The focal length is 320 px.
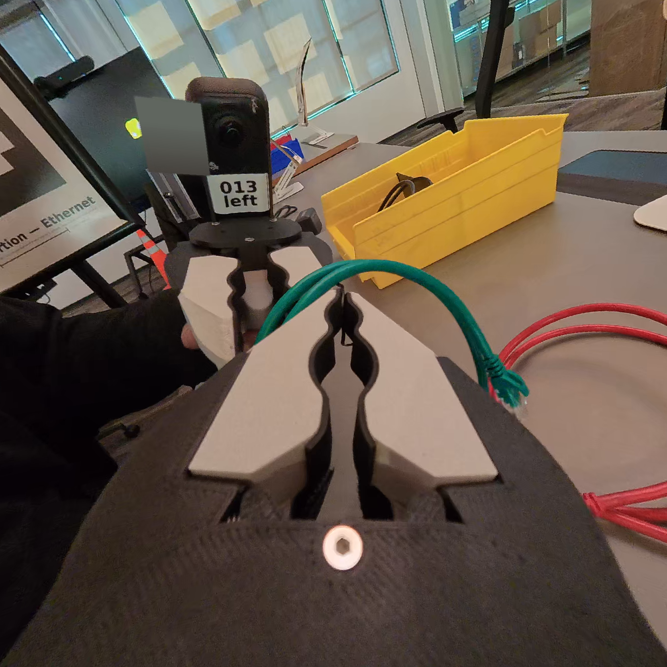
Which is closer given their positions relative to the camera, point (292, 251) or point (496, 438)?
point (496, 438)

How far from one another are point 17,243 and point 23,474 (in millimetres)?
333

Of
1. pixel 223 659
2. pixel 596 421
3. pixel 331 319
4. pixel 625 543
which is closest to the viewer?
pixel 223 659

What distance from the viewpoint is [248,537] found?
5.2cm

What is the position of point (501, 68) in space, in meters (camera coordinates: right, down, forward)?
(2.226, -3.521, 4.106)

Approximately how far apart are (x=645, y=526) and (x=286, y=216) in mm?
1163

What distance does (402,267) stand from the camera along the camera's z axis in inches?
5.71

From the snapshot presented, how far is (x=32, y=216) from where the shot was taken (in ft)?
1.48

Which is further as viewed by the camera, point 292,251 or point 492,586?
point 292,251

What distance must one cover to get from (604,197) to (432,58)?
527.2 centimetres

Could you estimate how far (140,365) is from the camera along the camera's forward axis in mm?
354

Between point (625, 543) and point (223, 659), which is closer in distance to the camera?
point (223, 659)

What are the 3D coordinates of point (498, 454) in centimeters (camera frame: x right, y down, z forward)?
(3.5, 2.5, 6.8)

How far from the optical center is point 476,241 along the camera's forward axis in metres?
0.43

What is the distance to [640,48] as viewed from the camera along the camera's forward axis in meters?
2.20

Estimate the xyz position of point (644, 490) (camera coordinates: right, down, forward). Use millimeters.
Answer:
(156, 78, 160)

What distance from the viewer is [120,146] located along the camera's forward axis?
2999 millimetres

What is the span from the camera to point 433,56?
4.19 meters

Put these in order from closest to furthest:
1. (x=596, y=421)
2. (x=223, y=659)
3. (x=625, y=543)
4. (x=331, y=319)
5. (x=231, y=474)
(x=223, y=659) → (x=231, y=474) → (x=331, y=319) → (x=625, y=543) → (x=596, y=421)

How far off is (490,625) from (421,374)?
0.05 meters

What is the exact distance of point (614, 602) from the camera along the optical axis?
0.05 m

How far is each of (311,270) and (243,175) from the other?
9.2 cm

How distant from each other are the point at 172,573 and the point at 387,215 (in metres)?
0.38
